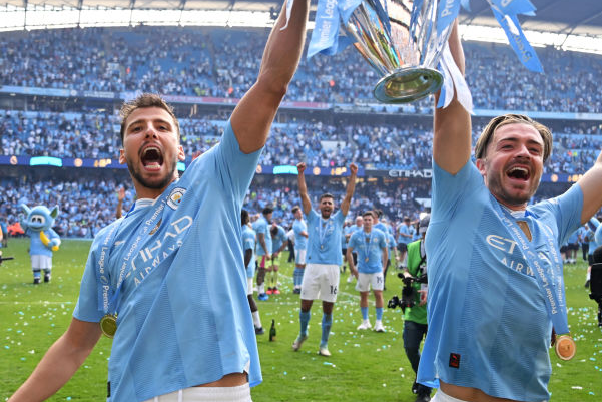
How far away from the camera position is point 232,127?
240 centimetres

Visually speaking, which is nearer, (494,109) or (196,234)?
(196,234)

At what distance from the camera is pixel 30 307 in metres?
13.6

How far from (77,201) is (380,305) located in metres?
31.8

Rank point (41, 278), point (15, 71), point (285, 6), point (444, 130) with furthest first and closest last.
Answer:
1. point (15, 71)
2. point (41, 278)
3. point (444, 130)
4. point (285, 6)

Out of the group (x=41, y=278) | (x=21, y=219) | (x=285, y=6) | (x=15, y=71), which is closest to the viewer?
(x=285, y=6)

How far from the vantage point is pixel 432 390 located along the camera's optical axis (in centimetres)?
750

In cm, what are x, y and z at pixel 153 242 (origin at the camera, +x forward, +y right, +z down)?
(245, -52, 14)

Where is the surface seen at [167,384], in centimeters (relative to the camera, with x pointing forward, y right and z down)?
(224, -43, 59)

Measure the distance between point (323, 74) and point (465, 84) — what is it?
48.9m

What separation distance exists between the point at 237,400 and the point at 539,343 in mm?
1210

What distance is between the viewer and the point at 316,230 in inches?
418

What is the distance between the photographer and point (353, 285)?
19297 millimetres

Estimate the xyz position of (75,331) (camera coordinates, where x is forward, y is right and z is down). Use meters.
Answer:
(2.67, -0.87, 0.50)

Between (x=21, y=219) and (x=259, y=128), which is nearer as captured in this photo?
(x=259, y=128)

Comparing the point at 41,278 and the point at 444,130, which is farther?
the point at 41,278

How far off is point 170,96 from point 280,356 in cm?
3891

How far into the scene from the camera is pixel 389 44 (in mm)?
2246

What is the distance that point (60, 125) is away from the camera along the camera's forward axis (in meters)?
44.1

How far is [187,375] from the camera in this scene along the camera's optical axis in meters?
2.23

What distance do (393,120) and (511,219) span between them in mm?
48072

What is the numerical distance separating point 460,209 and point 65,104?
47.1 metres

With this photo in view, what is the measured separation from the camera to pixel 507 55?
54.2 meters
